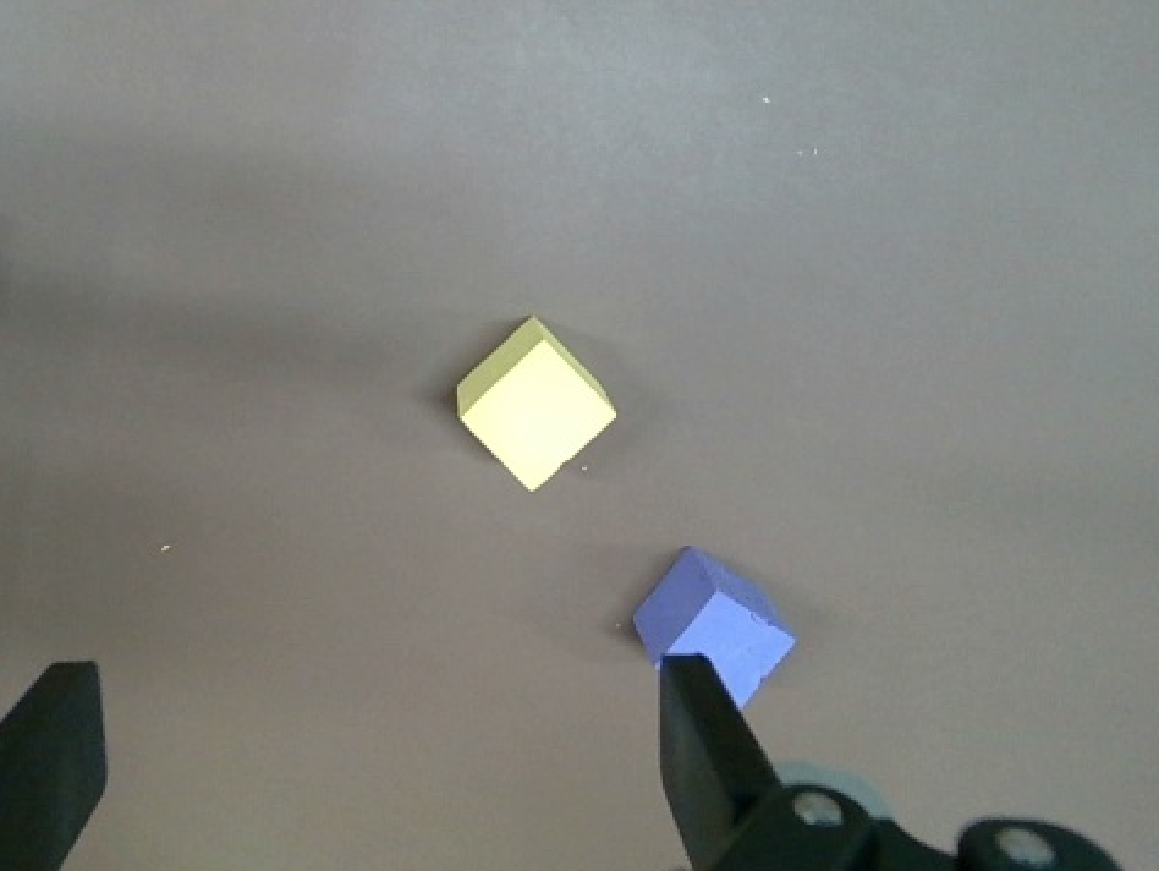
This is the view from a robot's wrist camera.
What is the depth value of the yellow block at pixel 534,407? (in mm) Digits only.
500
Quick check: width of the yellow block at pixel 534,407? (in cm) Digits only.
6.6
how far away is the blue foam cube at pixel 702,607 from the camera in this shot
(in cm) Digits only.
52.9
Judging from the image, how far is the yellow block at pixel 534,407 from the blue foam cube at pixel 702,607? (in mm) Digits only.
154
